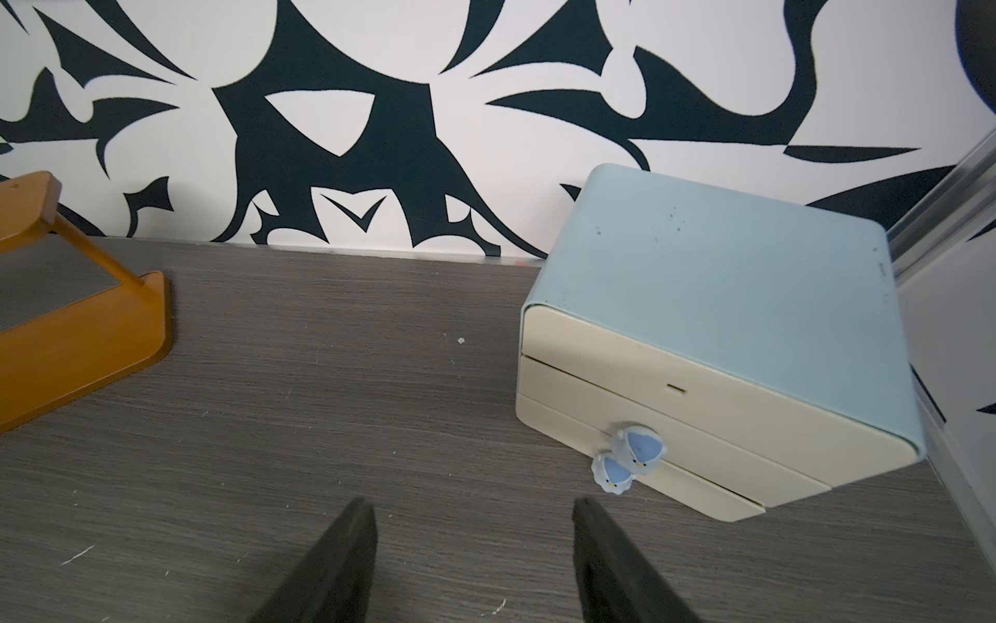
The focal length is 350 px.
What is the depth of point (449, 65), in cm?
30.8
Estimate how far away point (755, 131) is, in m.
0.308
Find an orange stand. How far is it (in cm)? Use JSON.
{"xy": [81, 345], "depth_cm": 37.4}
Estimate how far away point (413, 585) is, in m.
0.253
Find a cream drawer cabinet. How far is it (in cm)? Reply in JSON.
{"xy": [701, 334], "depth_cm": 17.0}
